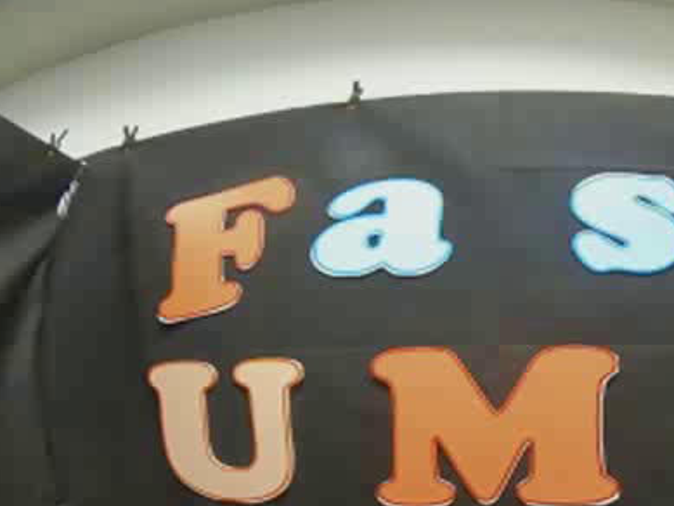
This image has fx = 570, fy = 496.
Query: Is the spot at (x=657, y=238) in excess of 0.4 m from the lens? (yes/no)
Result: Yes
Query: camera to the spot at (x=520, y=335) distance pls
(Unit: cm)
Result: 79.1 cm
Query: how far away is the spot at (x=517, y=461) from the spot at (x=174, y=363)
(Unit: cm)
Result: 62.1 cm
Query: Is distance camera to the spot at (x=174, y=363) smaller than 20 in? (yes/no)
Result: No
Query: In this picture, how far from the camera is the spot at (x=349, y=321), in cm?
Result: 88.7 cm
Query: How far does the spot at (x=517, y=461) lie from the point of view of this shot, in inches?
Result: 28.6 in
